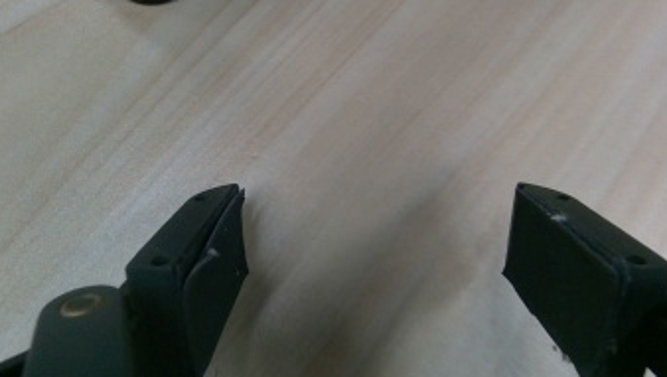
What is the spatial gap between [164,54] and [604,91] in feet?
0.44

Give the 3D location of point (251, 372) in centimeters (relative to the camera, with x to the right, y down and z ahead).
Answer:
(-2.0, 4.5, 10.6)

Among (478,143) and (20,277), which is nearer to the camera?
(20,277)

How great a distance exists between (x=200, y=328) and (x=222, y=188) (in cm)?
3.0

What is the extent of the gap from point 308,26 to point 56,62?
70 mm

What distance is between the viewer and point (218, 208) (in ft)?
0.27

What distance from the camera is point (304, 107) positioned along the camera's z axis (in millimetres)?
121

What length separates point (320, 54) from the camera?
0.12m

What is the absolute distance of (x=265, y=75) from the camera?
0.399 ft

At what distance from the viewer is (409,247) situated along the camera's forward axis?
11.7 centimetres

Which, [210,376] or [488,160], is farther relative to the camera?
[488,160]

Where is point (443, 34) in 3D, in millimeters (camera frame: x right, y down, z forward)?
(34, -48, 132)

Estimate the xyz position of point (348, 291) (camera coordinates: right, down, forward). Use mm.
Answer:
(4, 27, 112)

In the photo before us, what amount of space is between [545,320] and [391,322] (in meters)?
0.04

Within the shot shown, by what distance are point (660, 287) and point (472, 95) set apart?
0.08 metres

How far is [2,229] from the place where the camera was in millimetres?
104

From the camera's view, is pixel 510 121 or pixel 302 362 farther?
pixel 510 121

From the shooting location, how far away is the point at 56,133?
0.11 m

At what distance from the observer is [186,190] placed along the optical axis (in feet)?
0.37

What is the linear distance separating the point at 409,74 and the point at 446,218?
0.04 meters

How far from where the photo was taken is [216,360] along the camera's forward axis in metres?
0.10
